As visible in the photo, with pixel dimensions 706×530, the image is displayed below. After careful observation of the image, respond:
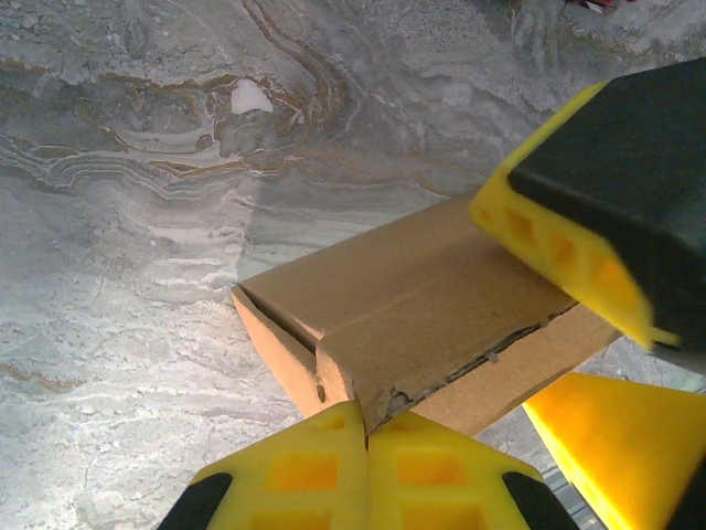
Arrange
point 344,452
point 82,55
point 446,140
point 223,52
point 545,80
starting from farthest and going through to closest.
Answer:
point 545,80
point 446,140
point 223,52
point 82,55
point 344,452

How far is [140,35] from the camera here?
0.670 feet

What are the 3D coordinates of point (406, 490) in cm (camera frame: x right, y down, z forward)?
(0.7, 3.2, 6.1)

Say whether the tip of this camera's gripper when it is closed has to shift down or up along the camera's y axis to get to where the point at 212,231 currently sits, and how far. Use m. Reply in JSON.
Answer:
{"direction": "up", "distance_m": 0.053}

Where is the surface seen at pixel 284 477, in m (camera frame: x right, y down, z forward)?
(-0.012, 0.035, 0.070)

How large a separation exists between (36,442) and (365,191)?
0.207m

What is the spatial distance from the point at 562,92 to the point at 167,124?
0.270 m

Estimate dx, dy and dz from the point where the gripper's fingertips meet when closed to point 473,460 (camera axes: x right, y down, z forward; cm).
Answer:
(1.6, -0.5, -2.7)

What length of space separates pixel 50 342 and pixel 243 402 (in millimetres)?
96

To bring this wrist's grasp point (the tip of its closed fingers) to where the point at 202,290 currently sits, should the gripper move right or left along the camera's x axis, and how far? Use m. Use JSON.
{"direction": "left", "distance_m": 0.082}

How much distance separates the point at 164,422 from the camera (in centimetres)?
22.0

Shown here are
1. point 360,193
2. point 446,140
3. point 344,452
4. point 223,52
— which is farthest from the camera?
point 446,140

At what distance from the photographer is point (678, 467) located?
0.338 ft

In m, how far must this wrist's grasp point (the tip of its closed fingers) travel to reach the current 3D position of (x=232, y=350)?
0.155

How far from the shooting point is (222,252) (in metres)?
0.226

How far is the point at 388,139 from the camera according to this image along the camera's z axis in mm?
261

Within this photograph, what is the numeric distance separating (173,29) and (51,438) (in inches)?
8.04

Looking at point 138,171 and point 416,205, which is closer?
point 138,171

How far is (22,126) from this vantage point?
0.618 ft

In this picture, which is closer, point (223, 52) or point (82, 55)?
point (82, 55)

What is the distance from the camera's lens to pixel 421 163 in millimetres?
271

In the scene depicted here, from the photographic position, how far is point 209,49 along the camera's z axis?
0.217m

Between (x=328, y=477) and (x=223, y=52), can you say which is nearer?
(x=328, y=477)

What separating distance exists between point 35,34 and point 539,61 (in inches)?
11.70

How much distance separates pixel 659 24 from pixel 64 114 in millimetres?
432

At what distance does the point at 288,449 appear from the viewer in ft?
0.231

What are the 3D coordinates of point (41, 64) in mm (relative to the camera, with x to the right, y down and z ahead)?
(-140, -89, 190)
